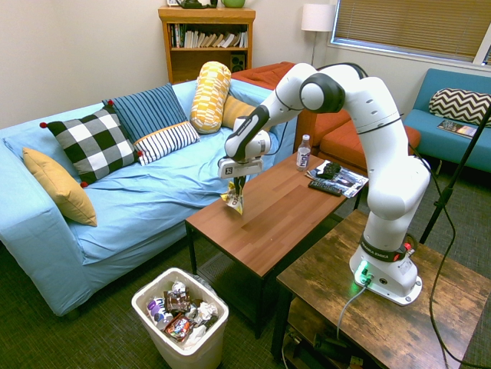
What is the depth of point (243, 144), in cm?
105.2
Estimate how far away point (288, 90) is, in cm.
90.2
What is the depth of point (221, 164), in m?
1.243
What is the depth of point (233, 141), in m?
1.080
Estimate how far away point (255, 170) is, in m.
1.319
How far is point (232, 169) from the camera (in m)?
1.267
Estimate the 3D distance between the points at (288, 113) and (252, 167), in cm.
39.3
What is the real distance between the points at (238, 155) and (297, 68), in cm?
35.4
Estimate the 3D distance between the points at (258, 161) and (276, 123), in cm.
32.6
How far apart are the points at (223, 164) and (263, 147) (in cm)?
19.3
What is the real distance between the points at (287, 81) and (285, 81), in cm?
1.3
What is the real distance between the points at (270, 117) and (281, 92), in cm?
8.3
